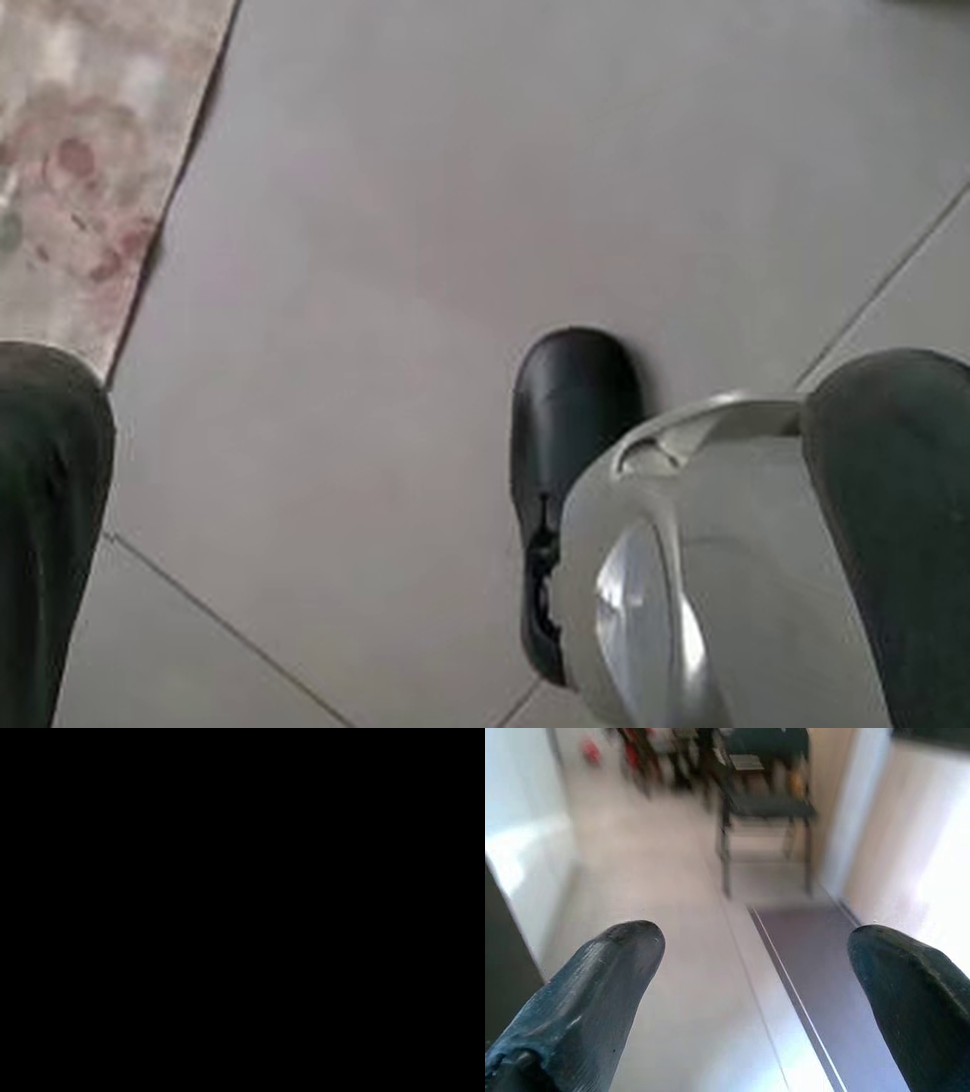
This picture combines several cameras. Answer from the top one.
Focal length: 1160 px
Estimate the camera's range to the tiles at pixel (416, 95). Use m. 0.624 m.
How far into the scene is point (579, 78), counting from the camera (m)? 0.621 m.
Which one is more distant from the lens: point (934, 689) or point (533, 63)? Point (533, 63).
Find the distance between point (647, 581) and the camera. Use m. 0.308 m.
Determine whether point (98, 163) is positioned farther from the camera than point (72, 365). Yep.
